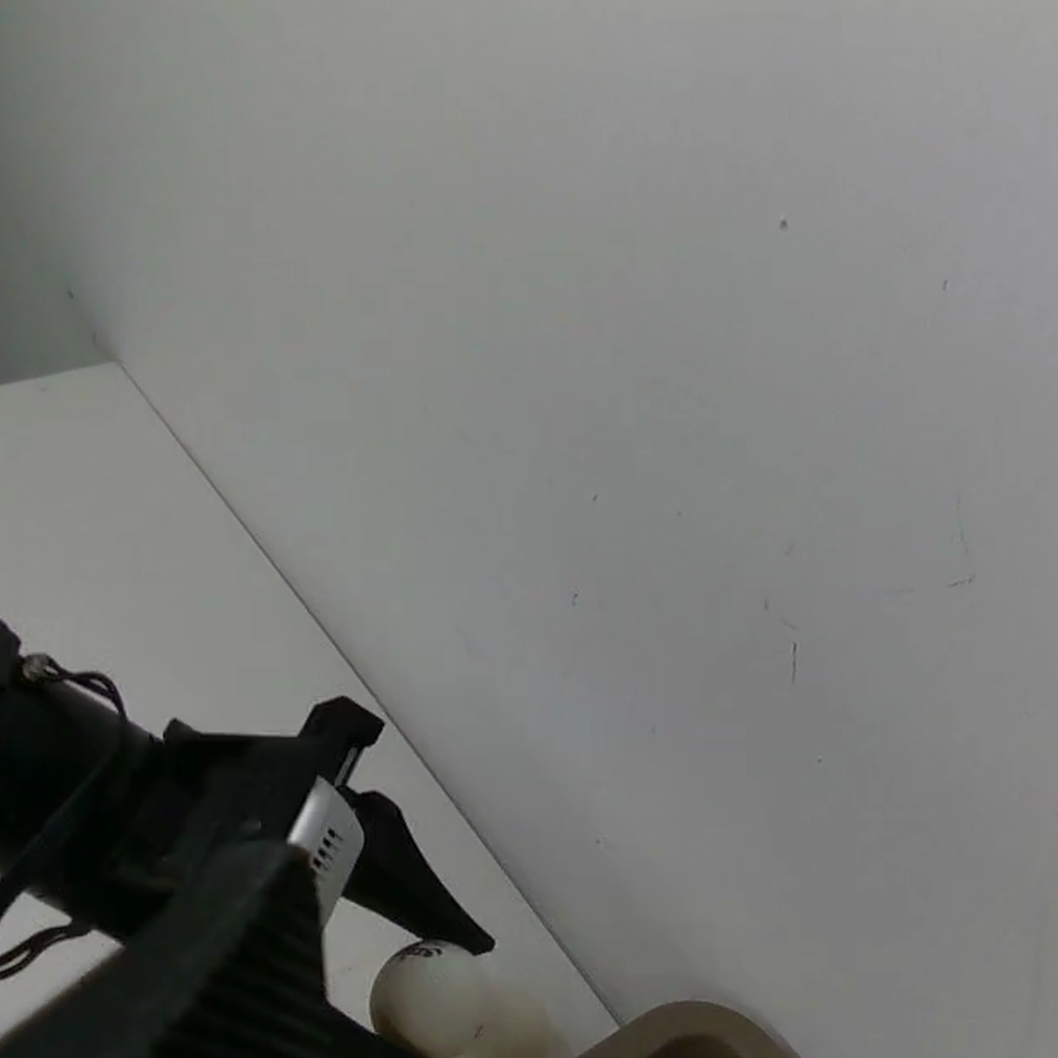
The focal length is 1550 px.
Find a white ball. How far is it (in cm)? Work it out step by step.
Pixel: (431, 983)
Edges: (382, 971), (484, 1026)
Size in the image = √((484 − 382)² + (1026 − 971)²) = 116 px
True size ≈ 4.1 cm
Depth = focal length × true size / size in the image = 1550 × 4.1 / 116 = 54.8 cm
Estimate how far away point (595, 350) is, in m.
0.56
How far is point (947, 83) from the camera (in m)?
0.41
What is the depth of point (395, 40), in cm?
59.4
